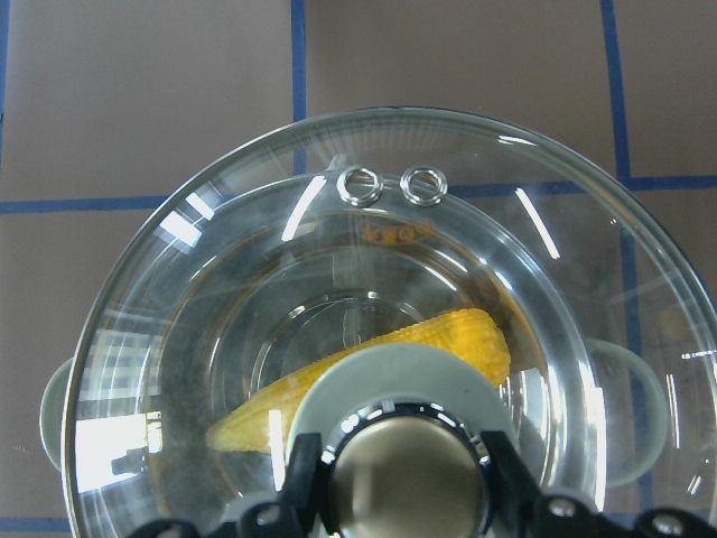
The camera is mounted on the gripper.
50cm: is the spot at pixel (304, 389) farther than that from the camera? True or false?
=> False
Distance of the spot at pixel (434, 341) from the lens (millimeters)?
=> 225mm
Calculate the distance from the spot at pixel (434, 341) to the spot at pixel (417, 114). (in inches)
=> 3.8in
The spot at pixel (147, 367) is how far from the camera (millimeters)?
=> 210mm
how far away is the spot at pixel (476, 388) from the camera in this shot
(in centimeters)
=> 16.0cm
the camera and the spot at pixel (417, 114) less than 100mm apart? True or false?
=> False
